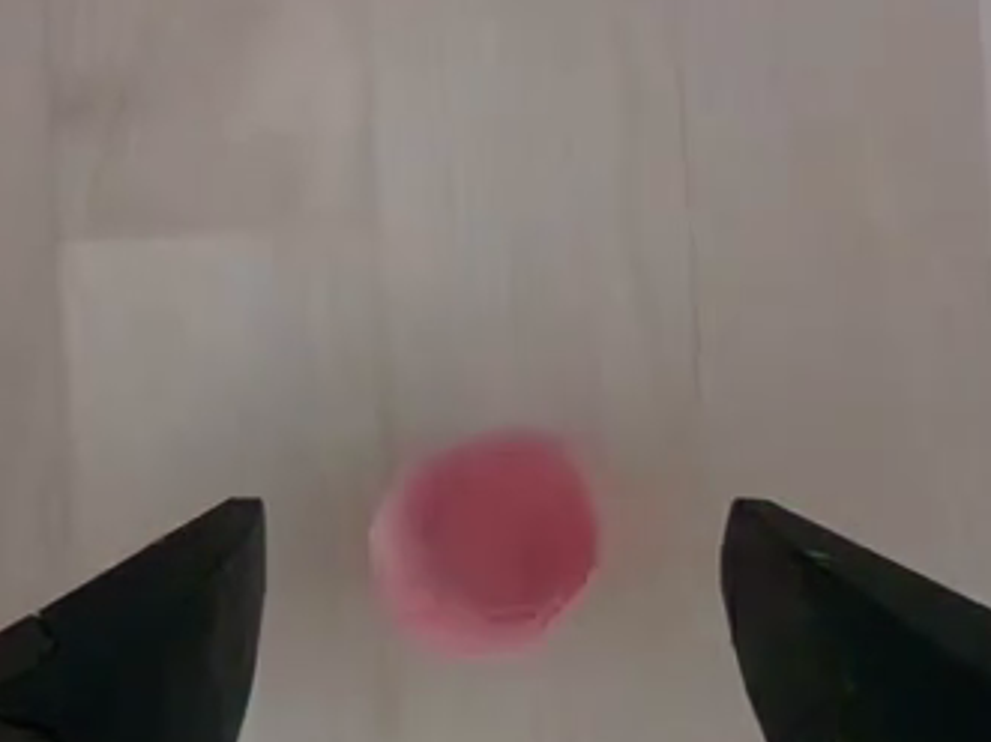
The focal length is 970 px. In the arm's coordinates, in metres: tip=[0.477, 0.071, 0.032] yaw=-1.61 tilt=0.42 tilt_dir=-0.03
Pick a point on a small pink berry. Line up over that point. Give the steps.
Small pink berry: at (486, 537)
Spot straight below the gripper: (483, 518)
Gap right in the picture ≈ 0.000 m
Gap up in the picture ≈ -0.002 m
Picture right, in the arm's axes = (cos(yaw), sin(yaw)) = (cos(-1.61), sin(-1.61)) = (-0.039, -0.999)
Picture up, in the arm's axes = (-sin(yaw), cos(yaw)) = (0.999, -0.039)
Move = gap right × picture right + gap up × picture up = 0.000 × (-0.039, -0.999) + (-0.002) × (0.999, -0.039) = (-0.002, 0.000) m
Target = tip + move = (0.477, 0.071) + (-0.002, 0.000) = (0.475, 0.071) m
Length of the move = √((-0.002)² + 0.000²) = 0.002 m
Already lined up (within 0.02 m)? 0.002 < 0.02, so yes
